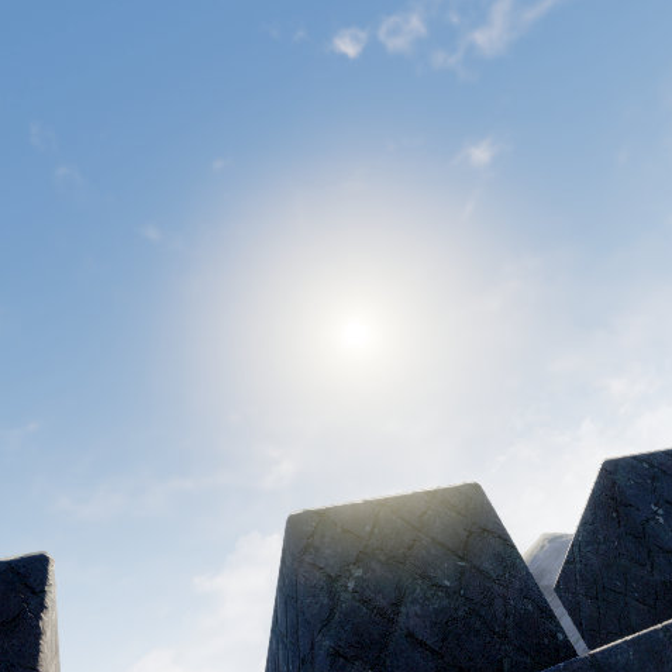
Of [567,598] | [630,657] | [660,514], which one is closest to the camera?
[630,657]

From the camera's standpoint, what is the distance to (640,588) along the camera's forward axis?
3455 mm

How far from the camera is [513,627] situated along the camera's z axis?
248 centimetres

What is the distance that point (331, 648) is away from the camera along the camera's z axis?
6.98 feet

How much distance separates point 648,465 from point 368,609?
8.85 feet

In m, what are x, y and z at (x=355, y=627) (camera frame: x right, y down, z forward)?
(0.08, 1.38, 2.22)

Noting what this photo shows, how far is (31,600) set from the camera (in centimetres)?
185

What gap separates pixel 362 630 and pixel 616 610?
2.46 meters

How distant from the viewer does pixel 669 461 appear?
3.87 meters

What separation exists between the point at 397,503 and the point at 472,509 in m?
0.50

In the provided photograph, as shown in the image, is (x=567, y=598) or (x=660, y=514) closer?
(x=660, y=514)

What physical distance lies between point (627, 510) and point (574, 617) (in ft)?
3.66

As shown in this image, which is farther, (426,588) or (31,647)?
(426,588)

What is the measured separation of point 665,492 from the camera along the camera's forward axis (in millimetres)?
3591

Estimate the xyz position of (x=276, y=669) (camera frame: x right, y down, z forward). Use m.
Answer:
(-0.36, 1.94, 2.70)

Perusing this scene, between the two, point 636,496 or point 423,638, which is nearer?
point 423,638

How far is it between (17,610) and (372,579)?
1.61 m

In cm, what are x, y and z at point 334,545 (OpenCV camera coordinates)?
(-3, 112, 247)

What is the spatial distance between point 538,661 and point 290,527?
4.51ft

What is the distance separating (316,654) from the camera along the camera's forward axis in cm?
217

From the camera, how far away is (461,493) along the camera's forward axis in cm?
298

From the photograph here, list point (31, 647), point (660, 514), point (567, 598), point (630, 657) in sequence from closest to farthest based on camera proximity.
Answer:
point (31, 647), point (630, 657), point (660, 514), point (567, 598)

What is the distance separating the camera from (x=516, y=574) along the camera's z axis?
2.71 metres
